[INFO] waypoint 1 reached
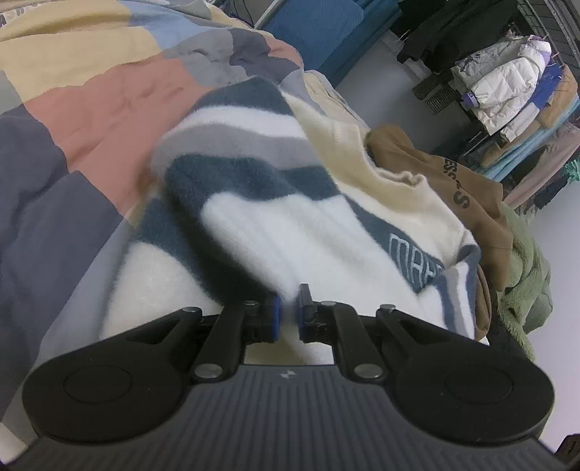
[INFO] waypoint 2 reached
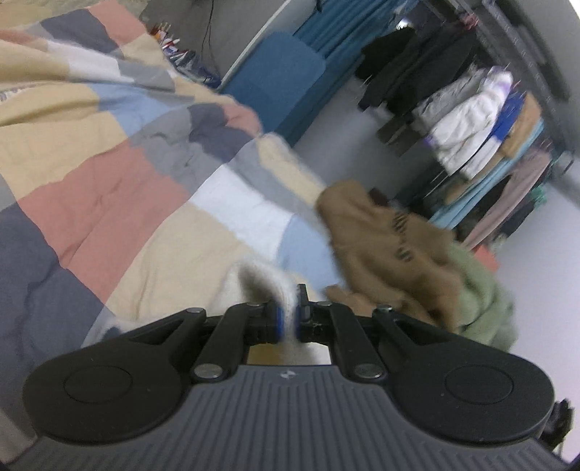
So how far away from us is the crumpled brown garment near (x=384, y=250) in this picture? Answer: 60.9 centimetres.
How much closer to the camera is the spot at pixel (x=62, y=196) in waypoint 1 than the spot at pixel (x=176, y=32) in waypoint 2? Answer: 107.4 centimetres.
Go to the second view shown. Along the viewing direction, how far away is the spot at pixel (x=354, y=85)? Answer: 218.7 centimetres.
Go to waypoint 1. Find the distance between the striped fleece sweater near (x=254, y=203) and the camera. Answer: 18.7 centimetres.
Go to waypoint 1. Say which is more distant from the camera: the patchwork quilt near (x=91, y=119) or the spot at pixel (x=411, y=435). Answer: The patchwork quilt near (x=91, y=119).
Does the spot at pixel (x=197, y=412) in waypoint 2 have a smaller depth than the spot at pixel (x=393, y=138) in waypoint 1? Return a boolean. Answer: True
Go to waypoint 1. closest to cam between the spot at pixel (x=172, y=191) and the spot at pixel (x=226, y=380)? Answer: The spot at pixel (x=226, y=380).
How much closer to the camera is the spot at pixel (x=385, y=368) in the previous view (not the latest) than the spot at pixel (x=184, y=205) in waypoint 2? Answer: 37.0 centimetres.
